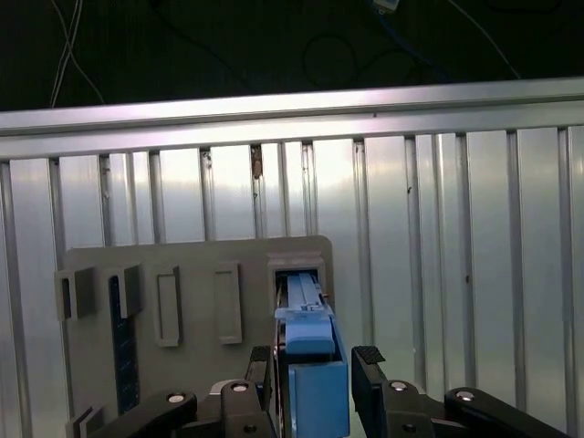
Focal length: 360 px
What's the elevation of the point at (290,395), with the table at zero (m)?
0.160

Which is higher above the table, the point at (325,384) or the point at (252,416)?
point at (252,416)

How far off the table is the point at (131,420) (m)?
0.190

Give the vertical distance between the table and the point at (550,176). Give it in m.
0.000

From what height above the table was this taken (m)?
0.282

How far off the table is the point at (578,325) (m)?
0.000

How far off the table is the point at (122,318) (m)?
0.024

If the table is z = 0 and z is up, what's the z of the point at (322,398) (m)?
0.160

